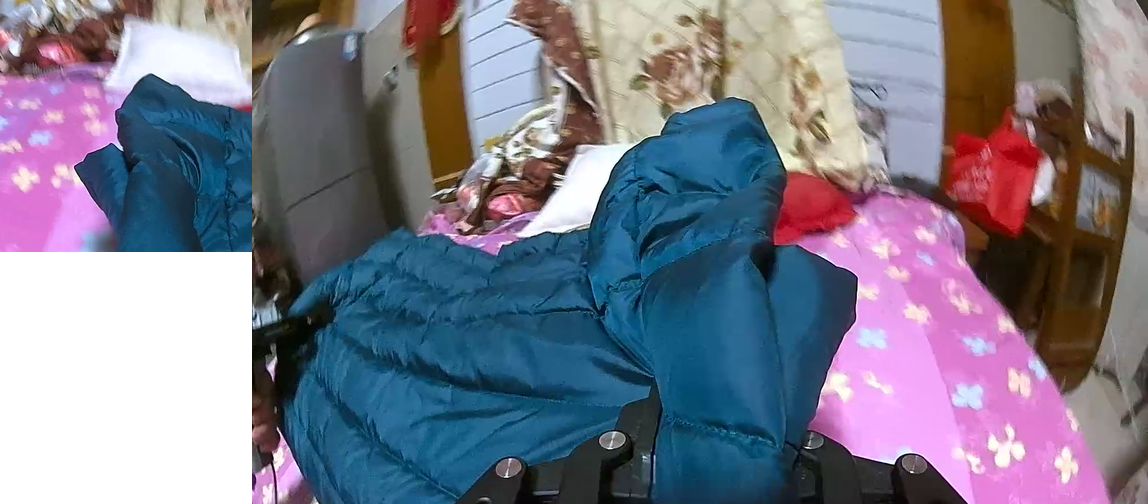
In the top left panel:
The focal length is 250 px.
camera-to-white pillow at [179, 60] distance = 68 centimeters.
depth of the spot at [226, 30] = 87 centimeters.
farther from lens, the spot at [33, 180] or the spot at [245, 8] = The spot at [245, 8].
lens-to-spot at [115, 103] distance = 55 centimeters.
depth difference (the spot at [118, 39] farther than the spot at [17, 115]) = 35 centimeters.
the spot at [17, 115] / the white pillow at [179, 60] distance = 44 centimeters.
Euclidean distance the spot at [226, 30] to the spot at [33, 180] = 86 centimeters.
